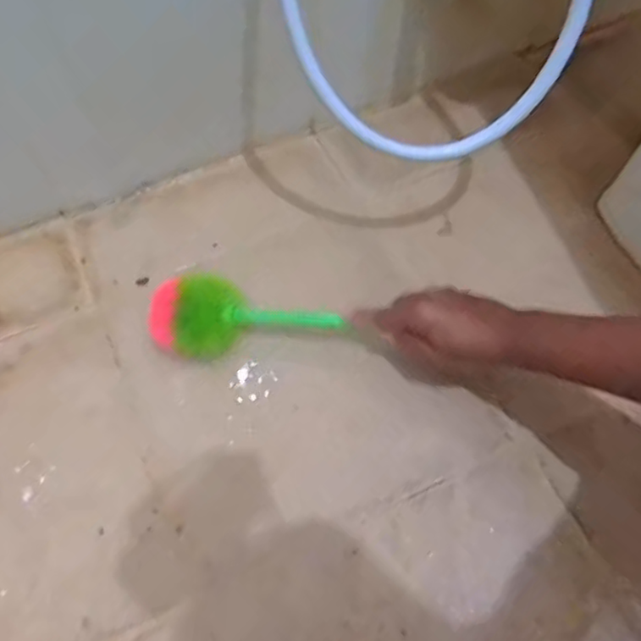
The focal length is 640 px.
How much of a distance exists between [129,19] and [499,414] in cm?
49.7

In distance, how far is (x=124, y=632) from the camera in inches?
19.41

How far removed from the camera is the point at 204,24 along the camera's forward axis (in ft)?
1.904

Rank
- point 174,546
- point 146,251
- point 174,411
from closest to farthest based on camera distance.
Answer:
point 174,546, point 174,411, point 146,251

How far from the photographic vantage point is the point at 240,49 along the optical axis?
0.590 meters

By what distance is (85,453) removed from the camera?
22.08 inches

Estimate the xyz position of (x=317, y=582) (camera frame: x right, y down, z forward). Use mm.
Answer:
(-3, 206, 515)

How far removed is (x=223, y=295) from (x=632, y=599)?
0.416m

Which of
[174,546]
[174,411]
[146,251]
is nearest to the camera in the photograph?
[174,546]

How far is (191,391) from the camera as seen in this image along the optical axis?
0.580 metres

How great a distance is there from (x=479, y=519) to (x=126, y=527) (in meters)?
0.293

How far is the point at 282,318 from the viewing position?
1.933ft

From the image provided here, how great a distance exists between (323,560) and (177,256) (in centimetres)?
32.7

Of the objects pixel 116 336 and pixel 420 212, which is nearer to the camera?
pixel 116 336

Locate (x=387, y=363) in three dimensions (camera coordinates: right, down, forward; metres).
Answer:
(0.061, 0.039, 0.592)

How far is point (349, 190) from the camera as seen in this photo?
703 mm

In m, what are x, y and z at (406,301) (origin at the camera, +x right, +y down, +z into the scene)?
(0.072, -0.017, 0.541)

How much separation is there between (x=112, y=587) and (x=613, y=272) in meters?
0.555

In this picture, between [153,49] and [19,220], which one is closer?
[153,49]

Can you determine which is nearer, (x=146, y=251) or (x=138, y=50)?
(x=138, y=50)

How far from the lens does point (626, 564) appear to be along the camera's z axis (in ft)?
1.765

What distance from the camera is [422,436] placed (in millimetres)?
571

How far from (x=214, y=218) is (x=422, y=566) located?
0.395 m
